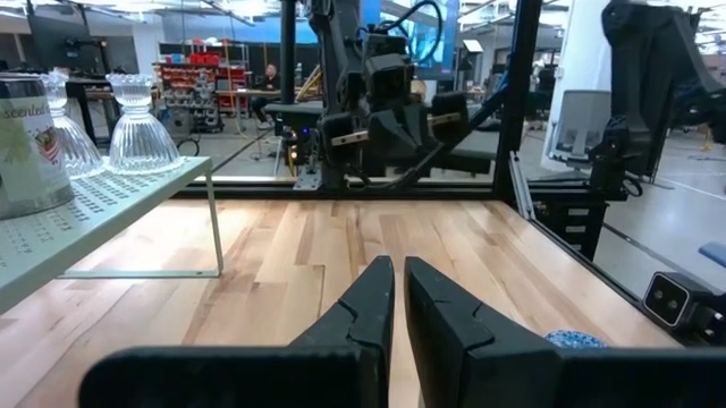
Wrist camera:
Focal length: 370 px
**Question:** Length of the straight line joining the spot at pixel (30, 346) and the spot at pixel (260, 342) (cm)?
**Answer:** It comes to 20.1 cm.

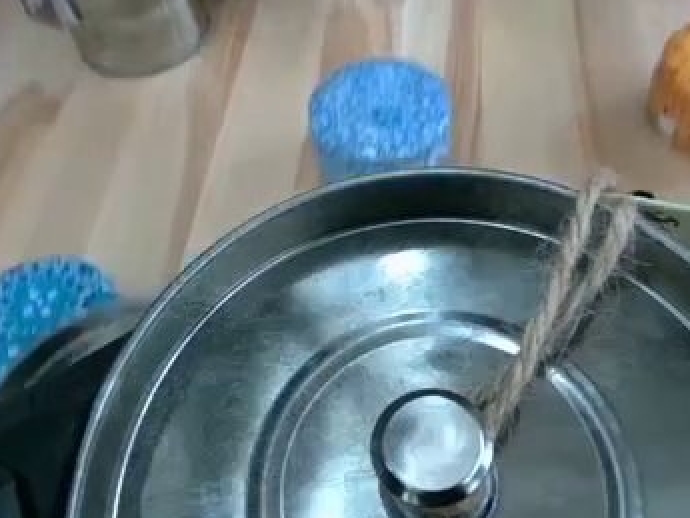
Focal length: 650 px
**Question:** Length of the straight line joining the spot at pixel (351, 167) and the spot at pixel (119, 455) (cm)?
**Answer:** It comes to 20.2 cm.

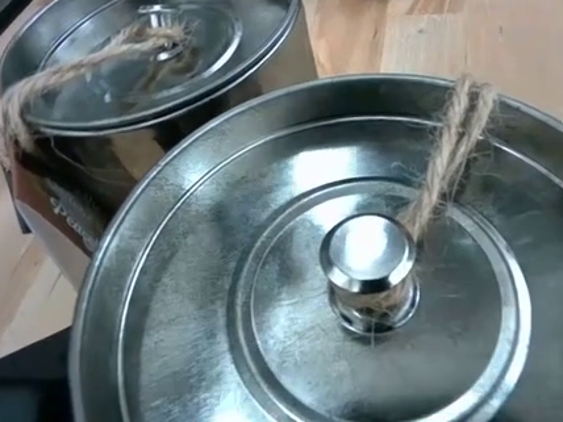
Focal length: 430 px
**Question:** Length of the straight line joining the spot at pixel (94, 326) and the spot at pixel (482, 49) (cm)?
**Answer:** It comes to 20.7 cm.

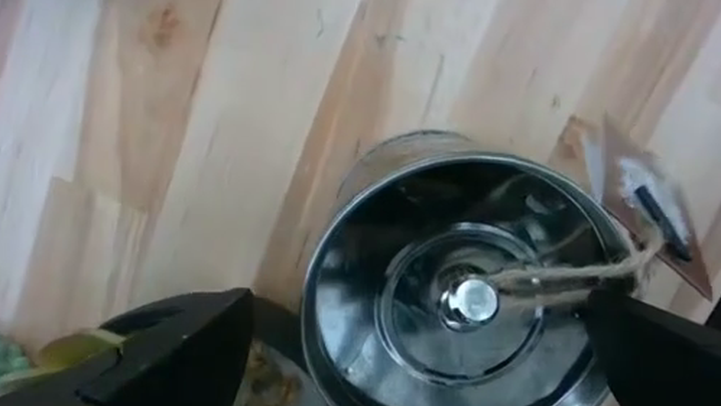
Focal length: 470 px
**Question:** Length of the straight line joining the spot at pixel (497, 246) and the spot at pixel (350, 383) (cm)?
**Answer:** It comes to 5.3 cm.

